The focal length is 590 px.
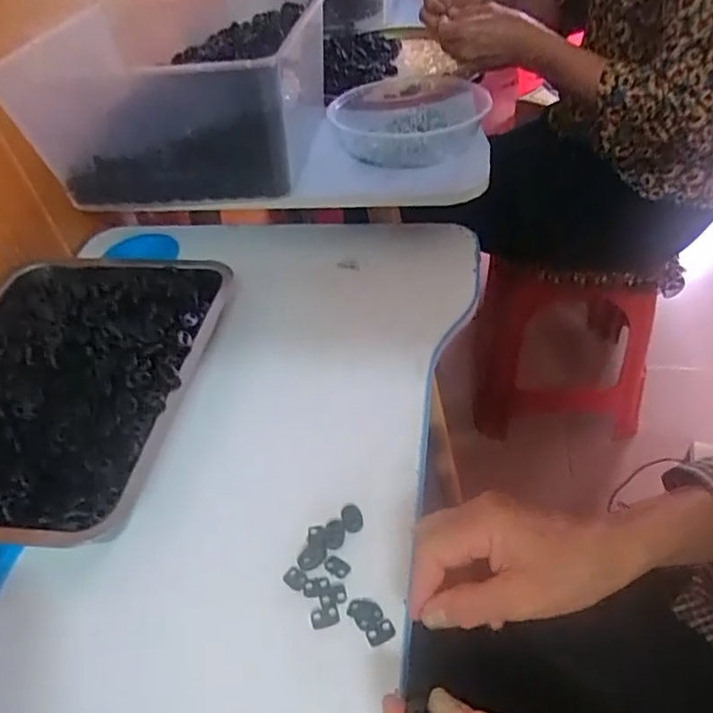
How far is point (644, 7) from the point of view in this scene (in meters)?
0.697

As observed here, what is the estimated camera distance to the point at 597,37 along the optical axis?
2.602 feet

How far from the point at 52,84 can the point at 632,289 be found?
0.823 meters

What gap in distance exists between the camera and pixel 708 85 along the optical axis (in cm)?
62.8

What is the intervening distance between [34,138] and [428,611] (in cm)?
59.1

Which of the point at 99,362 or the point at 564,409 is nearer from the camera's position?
the point at 99,362

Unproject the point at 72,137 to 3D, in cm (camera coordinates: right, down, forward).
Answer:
(-28.0, -21.7, 61.4)

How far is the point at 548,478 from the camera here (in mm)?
1266

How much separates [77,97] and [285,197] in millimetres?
206

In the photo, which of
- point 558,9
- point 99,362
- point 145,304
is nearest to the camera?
point 99,362

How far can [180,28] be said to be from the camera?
2.703 feet

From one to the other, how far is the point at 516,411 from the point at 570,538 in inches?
34.89

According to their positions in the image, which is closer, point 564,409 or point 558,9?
point 558,9

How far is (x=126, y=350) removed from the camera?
511 millimetres

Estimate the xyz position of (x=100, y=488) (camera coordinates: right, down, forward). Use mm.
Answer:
(-187, 98, 449)

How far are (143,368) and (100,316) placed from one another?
0.211ft

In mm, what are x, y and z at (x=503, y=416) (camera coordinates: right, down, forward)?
(306, 124, 1185)

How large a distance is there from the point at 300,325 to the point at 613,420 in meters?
0.858

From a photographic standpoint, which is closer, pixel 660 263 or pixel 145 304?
pixel 145 304

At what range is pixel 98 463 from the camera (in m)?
0.456

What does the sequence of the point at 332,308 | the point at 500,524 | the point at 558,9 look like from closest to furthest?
the point at 500,524 < the point at 332,308 < the point at 558,9

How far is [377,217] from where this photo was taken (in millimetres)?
707

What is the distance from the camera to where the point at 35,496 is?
1.521 feet
